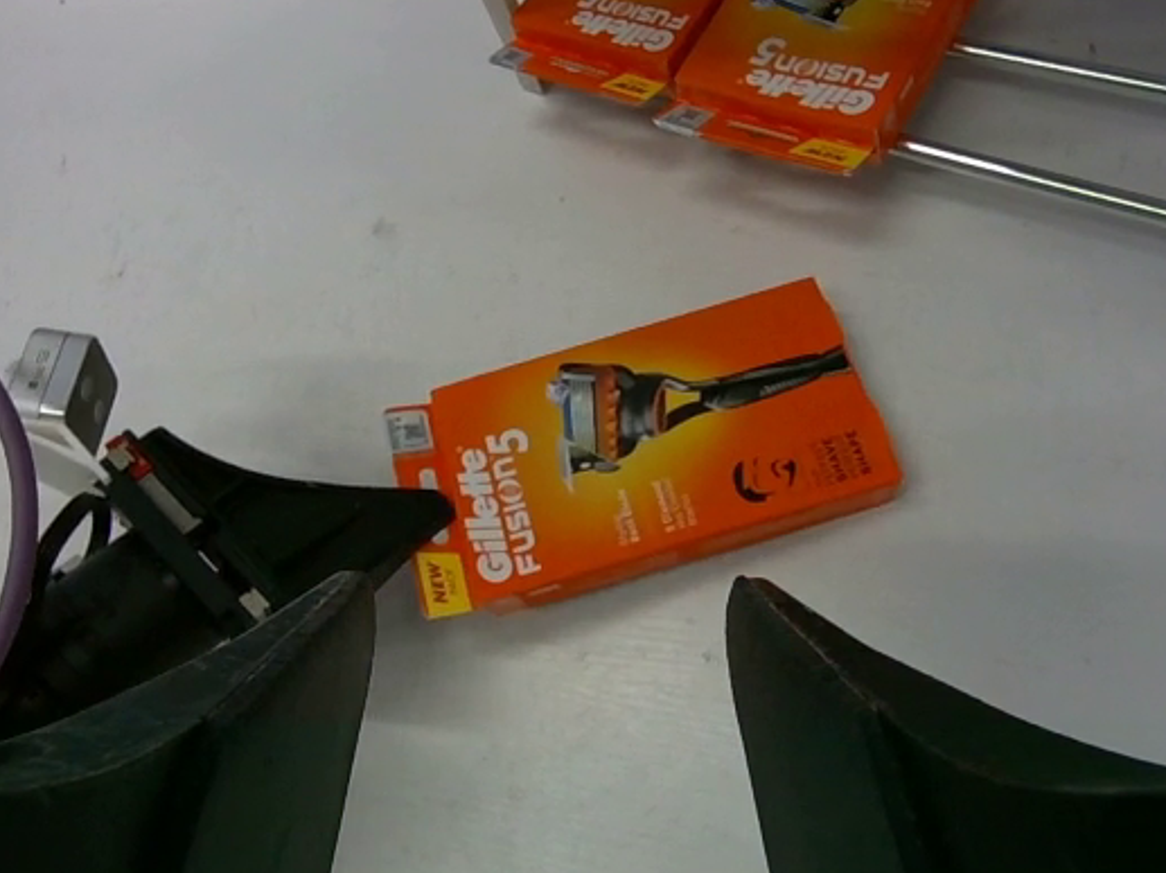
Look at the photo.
- object width the orange cardboard razor box @ x=718, y=427: 100 millimetres.
- max dimension of the orange cardboard razor box @ x=718, y=427: 172 millimetres.
